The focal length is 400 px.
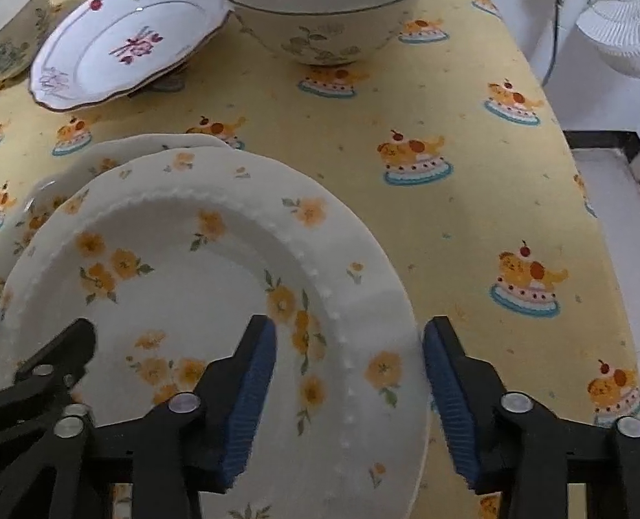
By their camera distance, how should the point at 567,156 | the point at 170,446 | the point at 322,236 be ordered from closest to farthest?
the point at 170,446, the point at 322,236, the point at 567,156

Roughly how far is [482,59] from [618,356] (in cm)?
20.5

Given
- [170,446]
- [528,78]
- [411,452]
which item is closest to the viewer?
[170,446]

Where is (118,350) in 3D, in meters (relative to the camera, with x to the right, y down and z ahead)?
(-0.093, 0.043, 0.163)

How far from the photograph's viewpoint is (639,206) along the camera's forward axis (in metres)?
0.917

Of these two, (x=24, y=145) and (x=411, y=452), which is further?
(x=24, y=145)

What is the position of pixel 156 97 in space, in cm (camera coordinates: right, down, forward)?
(-11.2, -10.7, 23.7)

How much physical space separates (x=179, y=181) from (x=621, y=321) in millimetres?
224

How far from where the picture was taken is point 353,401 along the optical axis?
117 mm

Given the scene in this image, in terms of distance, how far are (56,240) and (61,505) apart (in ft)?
0.469

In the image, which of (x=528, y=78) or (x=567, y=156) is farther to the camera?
(x=528, y=78)

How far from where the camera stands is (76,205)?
0.163 meters

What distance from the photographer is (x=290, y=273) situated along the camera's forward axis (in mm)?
143

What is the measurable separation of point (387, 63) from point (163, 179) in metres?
0.161

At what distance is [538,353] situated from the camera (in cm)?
16.2

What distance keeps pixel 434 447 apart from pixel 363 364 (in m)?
0.069

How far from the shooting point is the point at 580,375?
0.155 meters

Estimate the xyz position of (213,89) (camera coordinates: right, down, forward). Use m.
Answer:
(-0.070, -0.108, 0.234)

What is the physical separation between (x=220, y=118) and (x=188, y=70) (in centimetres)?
5.9

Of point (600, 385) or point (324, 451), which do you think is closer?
point (324, 451)

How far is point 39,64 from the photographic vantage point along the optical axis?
22.7 centimetres

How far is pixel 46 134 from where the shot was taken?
0.240 metres

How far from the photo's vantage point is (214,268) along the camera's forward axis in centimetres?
16.3
